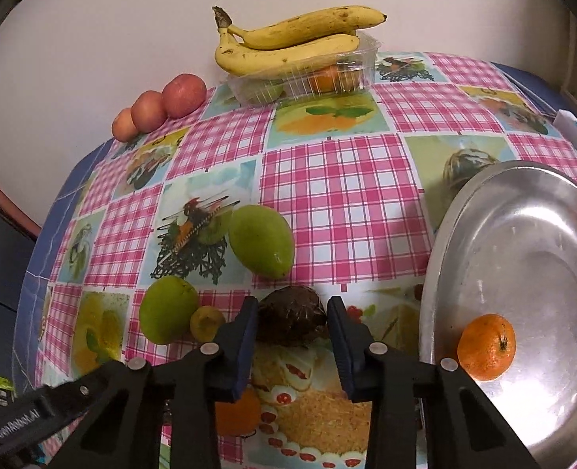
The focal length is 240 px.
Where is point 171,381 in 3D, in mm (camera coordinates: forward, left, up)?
(63, 39, -48)

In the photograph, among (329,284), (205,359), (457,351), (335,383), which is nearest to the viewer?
(205,359)

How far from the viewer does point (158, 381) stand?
0.06m

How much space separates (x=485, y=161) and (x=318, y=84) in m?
0.20

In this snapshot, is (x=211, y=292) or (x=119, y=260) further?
(x=119, y=260)

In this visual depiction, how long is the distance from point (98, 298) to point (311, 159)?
0.882 ft

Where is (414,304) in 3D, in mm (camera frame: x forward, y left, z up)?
(126, -75, -41)

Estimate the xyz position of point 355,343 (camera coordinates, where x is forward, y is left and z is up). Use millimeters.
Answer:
(80, -25, -40)

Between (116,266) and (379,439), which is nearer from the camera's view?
(379,439)

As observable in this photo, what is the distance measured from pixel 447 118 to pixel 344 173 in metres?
0.13

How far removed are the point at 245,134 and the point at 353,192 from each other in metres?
0.14

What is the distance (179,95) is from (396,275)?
1.263 feet

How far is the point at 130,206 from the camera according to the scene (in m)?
0.26

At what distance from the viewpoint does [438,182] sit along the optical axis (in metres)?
0.15

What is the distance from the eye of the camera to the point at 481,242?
0.404 feet

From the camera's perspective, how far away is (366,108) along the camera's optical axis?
0.22 metres

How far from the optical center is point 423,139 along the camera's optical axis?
0.17 metres

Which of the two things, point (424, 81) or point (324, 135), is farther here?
point (424, 81)

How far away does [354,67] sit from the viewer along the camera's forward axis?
21.4 cm

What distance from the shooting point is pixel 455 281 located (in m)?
0.12

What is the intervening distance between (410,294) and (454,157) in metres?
0.12

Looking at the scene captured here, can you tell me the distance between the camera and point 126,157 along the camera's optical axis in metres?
0.34

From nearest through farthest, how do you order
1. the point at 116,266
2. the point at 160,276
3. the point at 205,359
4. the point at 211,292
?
1. the point at 205,359
2. the point at 211,292
3. the point at 160,276
4. the point at 116,266
